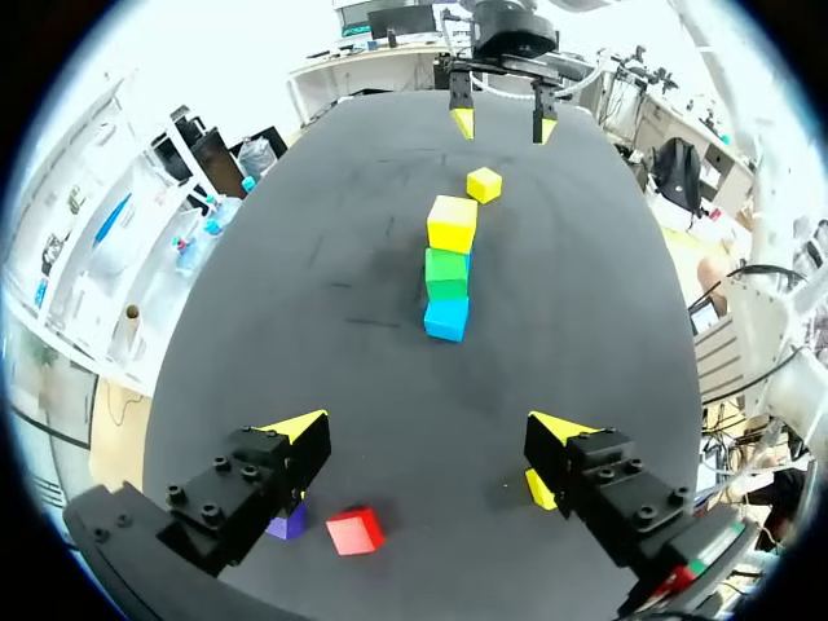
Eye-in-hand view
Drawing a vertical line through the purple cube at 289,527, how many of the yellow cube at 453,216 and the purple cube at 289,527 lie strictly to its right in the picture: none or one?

One

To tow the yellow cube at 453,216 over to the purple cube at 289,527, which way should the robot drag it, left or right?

Left

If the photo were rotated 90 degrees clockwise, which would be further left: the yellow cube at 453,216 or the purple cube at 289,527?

The purple cube

